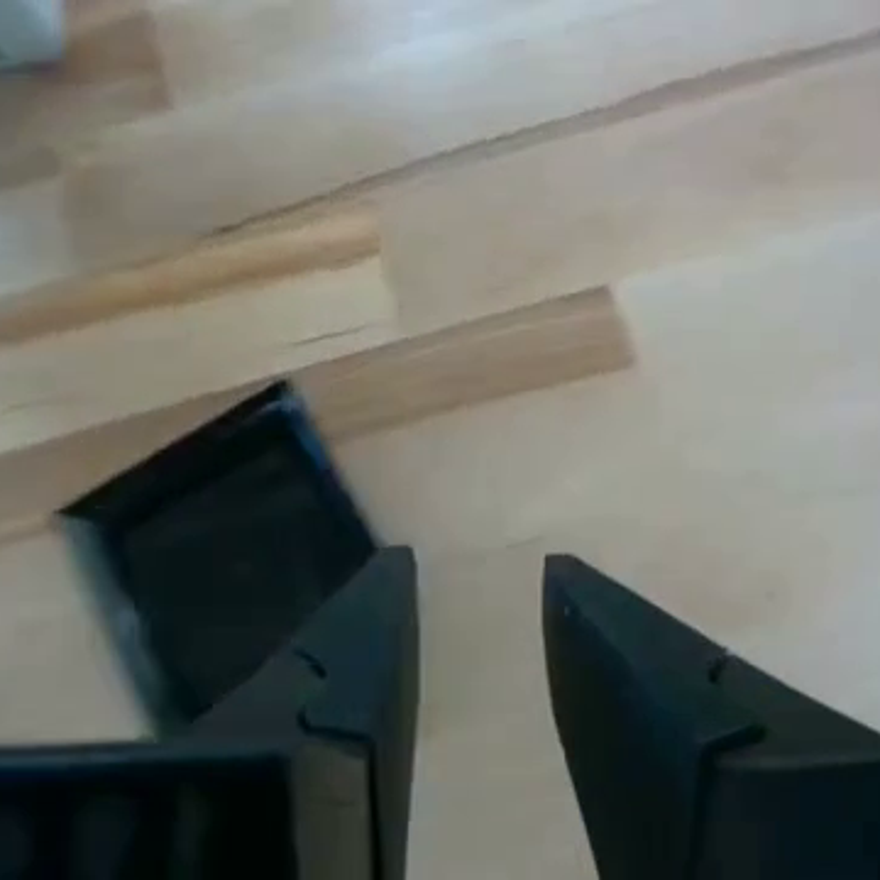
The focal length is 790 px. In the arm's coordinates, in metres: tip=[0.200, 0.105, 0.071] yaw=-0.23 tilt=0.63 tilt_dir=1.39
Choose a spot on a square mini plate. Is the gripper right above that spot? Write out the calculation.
Square mini plate: pixel (221, 536)
Spot straight below the gripper: (474, 621)
Error right in the image ≈ -0.058 m
Error up in the image ≈ 0.018 m
Image right, in the arm's axes = (cos(yaw), sin(yaw)) = (cos(-0.23), sin(-0.23)) = (0.974, -0.228)
Image up, in the arm's axes = (-sin(yaw), cos(yaw)) = (0.228, 0.974)
Move = error right × image right + error up × image up = -0.058 × (0.974, -0.228) + 0.018 × (0.228, 0.974) = (-0.052, 0.031) m
New position = tip + move = (0.200, 0.105) + (-0.052, 0.031) = (0.148, 0.136) m
Length of the move = √((-0.052)² + 0.031²) = 0.061 m
Lined up (within 0.02 m)? 0.061 ≥ 0.02, so no
